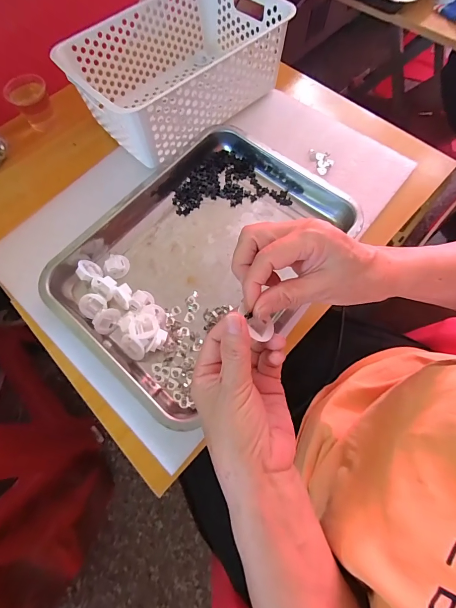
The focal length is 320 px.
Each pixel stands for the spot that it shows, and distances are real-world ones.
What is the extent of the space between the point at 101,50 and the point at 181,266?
1.255 ft

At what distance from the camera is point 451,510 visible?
0.211 meters

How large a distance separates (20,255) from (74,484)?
2.048 ft

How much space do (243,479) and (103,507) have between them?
2.673 ft

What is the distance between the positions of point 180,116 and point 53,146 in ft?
0.896

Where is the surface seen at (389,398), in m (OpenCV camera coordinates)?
(0.153, 0.086, 0.332)

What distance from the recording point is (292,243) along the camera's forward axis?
0.789 feet

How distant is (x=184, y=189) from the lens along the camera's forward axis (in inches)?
18.48

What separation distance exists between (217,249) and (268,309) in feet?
0.725

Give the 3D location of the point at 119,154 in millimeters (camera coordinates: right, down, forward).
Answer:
(-181, -251, 498)

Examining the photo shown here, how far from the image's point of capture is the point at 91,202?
0.478 metres

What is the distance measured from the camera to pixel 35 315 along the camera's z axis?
16.45 inches

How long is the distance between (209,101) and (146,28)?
20.2 cm

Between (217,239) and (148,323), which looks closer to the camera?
(148,323)

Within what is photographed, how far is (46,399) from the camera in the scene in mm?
772

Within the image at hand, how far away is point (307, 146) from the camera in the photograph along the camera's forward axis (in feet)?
1.623

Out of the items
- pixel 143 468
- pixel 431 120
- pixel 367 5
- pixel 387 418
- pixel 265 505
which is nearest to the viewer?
pixel 265 505

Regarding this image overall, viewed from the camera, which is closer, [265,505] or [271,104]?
[265,505]

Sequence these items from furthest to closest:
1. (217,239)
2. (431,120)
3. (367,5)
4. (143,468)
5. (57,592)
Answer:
(431,120) > (57,592) > (367,5) > (217,239) > (143,468)

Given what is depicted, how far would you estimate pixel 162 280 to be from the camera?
17.08 inches

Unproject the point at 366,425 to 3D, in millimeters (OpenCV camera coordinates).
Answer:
(129, 109, 328)

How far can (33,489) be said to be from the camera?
71.5cm

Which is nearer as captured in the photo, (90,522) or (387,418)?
(387,418)
